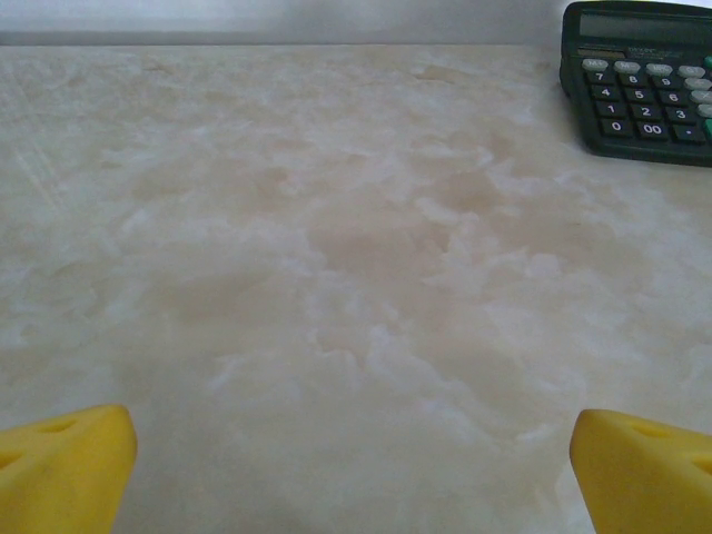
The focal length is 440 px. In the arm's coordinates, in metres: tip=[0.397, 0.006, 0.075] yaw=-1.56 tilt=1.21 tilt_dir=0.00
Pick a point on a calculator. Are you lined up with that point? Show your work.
Calculator: at (645, 78)
Where the gripper would land if lowered straight down: (342, 512)
Error right in the picture ≈ 0.202 m
Error up in the picture ≈ 0.262 m
Picture right, in the arm's axes = (cos(yaw), sin(yaw)) = (cos(-1.56), sin(-1.56)) = (0.011, -1.000)
Picture up, in the arm's axes = (-sin(yaw), cos(yaw)) = (1.000, 0.011)
Move = error right * picture right + error up * picture up = 0.202 * (0.011, -1.000) + 0.262 * (1.000, 0.011) = (0.264, -0.199) m
Target = tip + move = (0.397, 0.006) + (0.264, -0.199) = (0.661, -0.193) m
Length of the move = sqrt(0.264^2 + (-0.199)^2) = 0.331 m
Lined up (within 0.02 m)? 0.331 >= 0.02, so no
